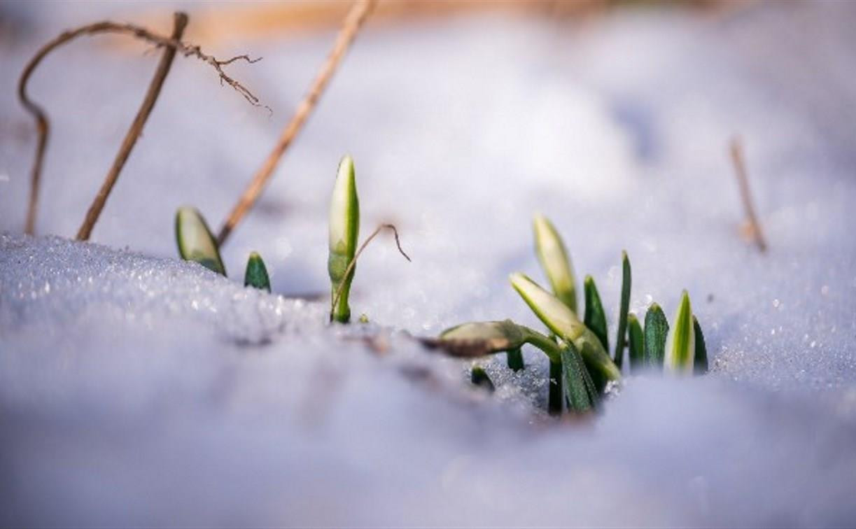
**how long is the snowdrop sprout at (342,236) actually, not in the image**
I'd say 40 millimeters.

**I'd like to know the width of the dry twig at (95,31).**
Best guess: 58 millimeters.

